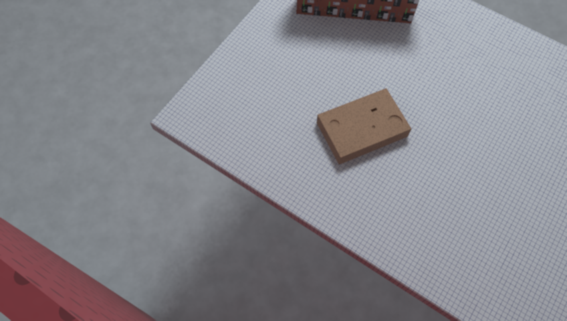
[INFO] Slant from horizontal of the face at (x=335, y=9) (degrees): 90
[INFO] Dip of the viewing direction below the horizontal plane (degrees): 65
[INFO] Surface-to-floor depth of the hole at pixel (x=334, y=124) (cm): 0.3
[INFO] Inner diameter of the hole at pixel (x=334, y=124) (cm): 1.9
